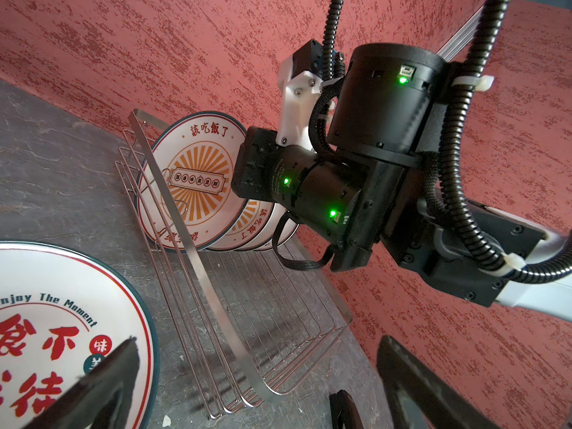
Question: Is the dish rack near (x=259, y=319) within 46 cm of the gripper's fingertips in a straight line?
Answer: Yes

Question: Moving the dish rack near (x=259, y=319) so it sits at the plate near (x=28, y=310): farther from the camera, or closer to the camera?
Answer: Closer

Question: In terms of horizontal position, is the plate near (x=28, y=310) to the right of the gripper?
Answer: No

